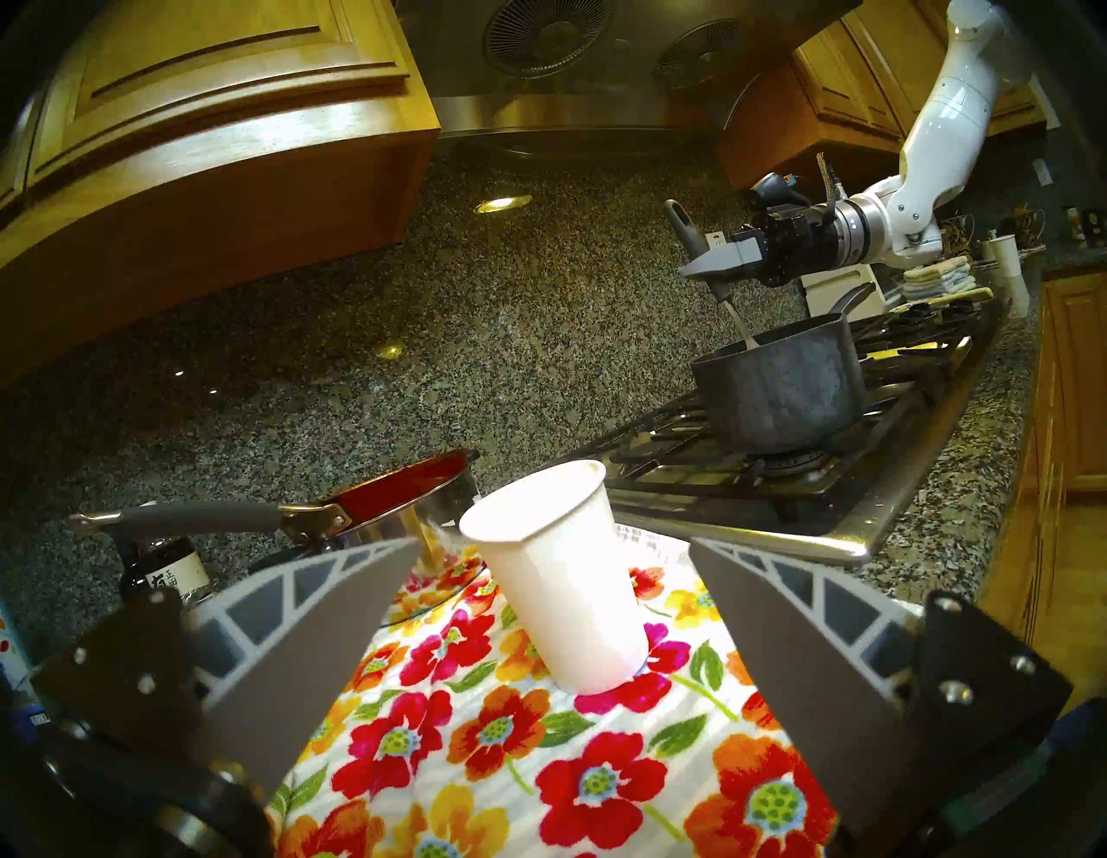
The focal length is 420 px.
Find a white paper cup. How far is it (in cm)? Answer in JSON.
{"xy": [543, 531], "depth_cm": 18.2}
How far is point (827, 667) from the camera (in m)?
0.06
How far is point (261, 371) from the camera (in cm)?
56.1
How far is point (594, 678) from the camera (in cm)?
20.9
